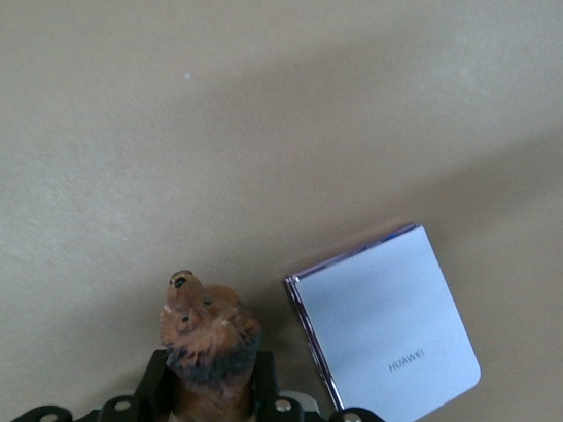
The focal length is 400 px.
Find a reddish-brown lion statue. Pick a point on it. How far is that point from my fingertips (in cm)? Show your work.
Where the fingertips would meet: pixel (211, 375), depth ≈ 16.4 cm
Reddish-brown lion statue: pixel (207, 355), depth ≈ 13.1 cm
Forward = object depth - fingertip depth = 13.1 - 16.4 = -3.3 cm
Right of the fingertips ≈ 0.1 cm
Down from the fingertips ≈ -1.9 cm
Distance = √(forward² + right² + down²) = √((-3.3)² + 0.1² + (-1.9)²) = 3.8 cm
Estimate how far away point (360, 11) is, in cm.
20.8
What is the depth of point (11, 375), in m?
0.17
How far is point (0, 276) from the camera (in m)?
0.17
